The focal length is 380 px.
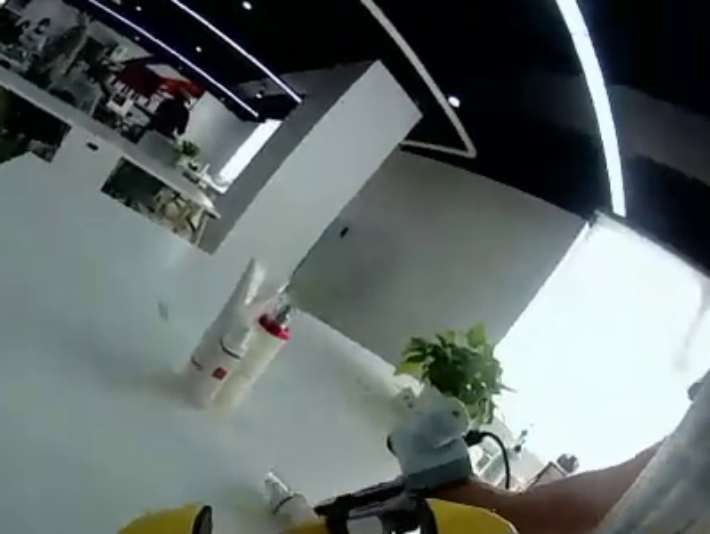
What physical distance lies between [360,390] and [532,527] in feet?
2.513

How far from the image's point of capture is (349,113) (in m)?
2.838

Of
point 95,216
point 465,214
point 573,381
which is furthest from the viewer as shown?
point 465,214

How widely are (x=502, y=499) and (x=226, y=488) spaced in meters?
0.261

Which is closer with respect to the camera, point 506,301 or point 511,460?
point 511,460

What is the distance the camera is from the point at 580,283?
95.40 inches

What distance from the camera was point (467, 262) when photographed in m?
3.023

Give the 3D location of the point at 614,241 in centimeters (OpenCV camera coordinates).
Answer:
(200.0, -29.5, 239.7)

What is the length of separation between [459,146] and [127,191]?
3.075 meters

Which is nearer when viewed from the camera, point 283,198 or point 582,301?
point 582,301

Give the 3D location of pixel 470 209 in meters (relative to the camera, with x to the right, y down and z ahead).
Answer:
(1.040, -0.542, 3.265)

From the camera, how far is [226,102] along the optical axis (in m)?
5.789

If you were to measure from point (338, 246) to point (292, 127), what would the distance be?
1363mm

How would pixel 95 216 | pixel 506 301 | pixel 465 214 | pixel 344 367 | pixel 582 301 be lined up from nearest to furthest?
pixel 95 216
pixel 344 367
pixel 582 301
pixel 506 301
pixel 465 214

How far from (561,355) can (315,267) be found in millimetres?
2524

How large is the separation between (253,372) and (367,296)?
9.656ft

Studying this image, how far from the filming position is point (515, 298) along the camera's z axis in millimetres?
2653

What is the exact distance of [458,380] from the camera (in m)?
1.092

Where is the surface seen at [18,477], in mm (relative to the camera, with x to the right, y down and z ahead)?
(-223, 130, 143)

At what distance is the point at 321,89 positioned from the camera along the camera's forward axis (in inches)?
120.56

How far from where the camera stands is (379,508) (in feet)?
0.897

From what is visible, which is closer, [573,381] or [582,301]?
[573,381]

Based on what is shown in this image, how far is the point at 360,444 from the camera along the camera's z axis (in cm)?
64.8
